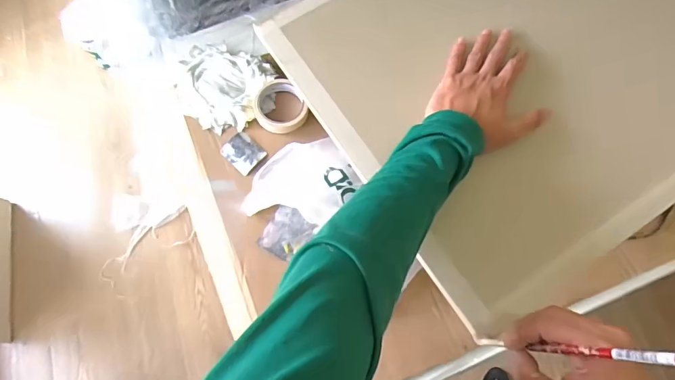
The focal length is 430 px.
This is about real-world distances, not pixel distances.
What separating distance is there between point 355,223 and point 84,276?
1444 millimetres

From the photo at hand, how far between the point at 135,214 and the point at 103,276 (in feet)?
0.79

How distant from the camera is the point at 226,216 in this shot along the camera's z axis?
710 millimetres

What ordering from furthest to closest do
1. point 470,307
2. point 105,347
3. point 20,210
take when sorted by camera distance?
point 20,210 → point 105,347 → point 470,307

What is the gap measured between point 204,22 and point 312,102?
53.7 centimetres

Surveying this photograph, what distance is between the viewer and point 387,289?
12.72 inches

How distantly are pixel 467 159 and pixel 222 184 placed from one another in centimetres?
45.4

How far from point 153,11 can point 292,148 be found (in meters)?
0.46

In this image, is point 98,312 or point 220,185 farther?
point 98,312

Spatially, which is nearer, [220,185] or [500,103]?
[500,103]

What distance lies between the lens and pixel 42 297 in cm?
142.6

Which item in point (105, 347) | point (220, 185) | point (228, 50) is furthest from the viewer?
point (105, 347)

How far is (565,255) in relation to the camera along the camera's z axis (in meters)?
0.49

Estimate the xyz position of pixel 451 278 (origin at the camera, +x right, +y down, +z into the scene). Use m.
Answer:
(0.123, 0.095, 0.467)

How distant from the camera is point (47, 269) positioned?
4.738 ft

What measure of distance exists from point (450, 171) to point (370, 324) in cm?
18.9

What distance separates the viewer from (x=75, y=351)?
137.4cm

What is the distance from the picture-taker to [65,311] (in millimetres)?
1419

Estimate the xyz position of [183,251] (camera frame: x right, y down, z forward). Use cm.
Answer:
(-52.8, 21.0, 148.5)

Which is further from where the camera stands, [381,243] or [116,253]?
[116,253]

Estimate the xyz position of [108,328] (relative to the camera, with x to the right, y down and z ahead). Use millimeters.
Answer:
(-743, 451, 1404)

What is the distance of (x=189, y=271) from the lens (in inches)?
57.42

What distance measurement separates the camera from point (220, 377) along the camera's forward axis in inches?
9.83
